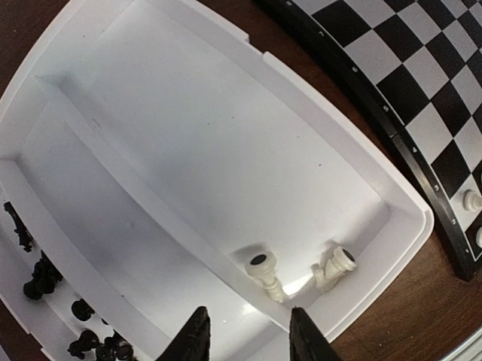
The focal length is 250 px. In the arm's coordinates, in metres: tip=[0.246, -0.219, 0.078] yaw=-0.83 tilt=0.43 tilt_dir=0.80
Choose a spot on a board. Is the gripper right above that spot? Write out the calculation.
Board: at (405, 56)
Where the gripper would land: (252, 278)
Gap right in the image: about 0.107 m
Gap up in the image: about 0.145 m
Image right, in the arm's axes = (cos(yaw), sin(yaw)) = (cos(-0.83), sin(-0.83)) = (0.675, -0.738)
Image up, in the arm's axes = (-sin(yaw), cos(yaw)) = (0.738, 0.675)
Move = gap right * image right + gap up * image up = 0.107 * (0.675, -0.738) + 0.145 * (0.738, 0.675) = (0.179, 0.019) m
Goal = tip + move = (0.246, -0.219) + (0.179, 0.019) = (0.425, -0.200) m
Distance to move = sqrt(0.179^2 + 0.019^2) = 0.180 m
Lined up (within 0.02 m)? 0.180 >= 0.02, so no
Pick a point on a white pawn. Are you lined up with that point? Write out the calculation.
White pawn: at (260, 267)
Where the gripper would land: (252, 278)
Gap right in the image: about 0.004 m
Gap up in the image: about 0.007 m
Image right, in the arm's axes = (cos(yaw), sin(yaw)) = (cos(-0.83), sin(-0.83)) = (0.675, -0.738)
Image up, in the arm's axes = (-sin(yaw), cos(yaw)) = (0.738, 0.675)
Move = gap right * image right + gap up * image up = 0.004 * (0.675, -0.738) + 0.007 * (0.738, 0.675) = (0.008, 0.002) m
Goal = tip + move = (0.246, -0.219) + (0.008, 0.002) = (0.254, -0.217) m
Distance to move = sqrt(0.008^2 + 0.002^2) = 0.008 m
Lined up (within 0.02 m)? 0.008 < 0.02, so yes
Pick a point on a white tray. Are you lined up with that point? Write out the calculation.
White tray: at (168, 153)
Where the gripper would land: (252, 278)
Gap right in the image: about -0.055 m
Gap up in the image: about 0.075 m
Image right, in the arm's axes = (cos(yaw), sin(yaw)) = (cos(-0.83), sin(-0.83)) = (0.675, -0.738)
Image up, in the arm's axes = (-sin(yaw), cos(yaw)) = (0.738, 0.675)
Move = gap right * image right + gap up * image up = -0.055 * (0.675, -0.738) + 0.075 * (0.738, 0.675) = (0.018, 0.091) m
Goal = tip + move = (0.246, -0.219) + (0.018, 0.091) = (0.264, -0.128) m
Distance to move = sqrt(0.018^2 + 0.091^2) = 0.093 m
Lined up (within 0.02 m)? 0.093 >= 0.02, so no
